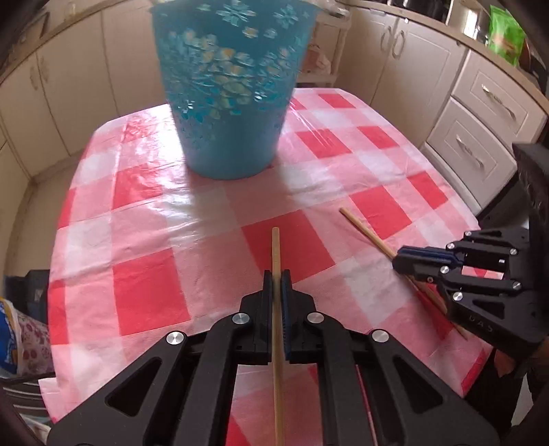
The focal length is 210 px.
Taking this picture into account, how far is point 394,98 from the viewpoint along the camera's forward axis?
65.9cm

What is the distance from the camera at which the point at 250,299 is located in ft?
0.304

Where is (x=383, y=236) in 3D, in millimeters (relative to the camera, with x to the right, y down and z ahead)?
(101, 13, 175)

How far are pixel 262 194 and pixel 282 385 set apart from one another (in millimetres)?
152

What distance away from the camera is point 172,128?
23.2 cm

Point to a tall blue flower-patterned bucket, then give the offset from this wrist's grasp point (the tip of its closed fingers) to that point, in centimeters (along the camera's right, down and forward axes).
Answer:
(230,92), offset (-2.7, -11.8, -1.6)

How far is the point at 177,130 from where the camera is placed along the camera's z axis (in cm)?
15.8

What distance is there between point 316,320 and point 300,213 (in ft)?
0.381

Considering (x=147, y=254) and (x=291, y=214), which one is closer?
(x=147, y=254)

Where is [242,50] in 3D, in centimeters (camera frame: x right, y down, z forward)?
(-1.8, -9.9, 9.0)

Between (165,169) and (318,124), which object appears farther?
(318,124)

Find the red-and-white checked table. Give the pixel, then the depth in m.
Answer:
(144,219), 0.154 m

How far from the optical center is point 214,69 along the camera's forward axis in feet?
0.321

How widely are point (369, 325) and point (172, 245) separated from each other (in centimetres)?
15.8

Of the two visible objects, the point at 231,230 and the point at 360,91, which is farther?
the point at 360,91

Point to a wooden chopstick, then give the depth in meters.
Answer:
(275, 254), 0.143 meters

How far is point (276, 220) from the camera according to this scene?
0.563 feet

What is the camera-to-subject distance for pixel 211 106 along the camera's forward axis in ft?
0.402

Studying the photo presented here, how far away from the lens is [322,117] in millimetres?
285

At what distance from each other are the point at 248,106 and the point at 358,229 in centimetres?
13.4
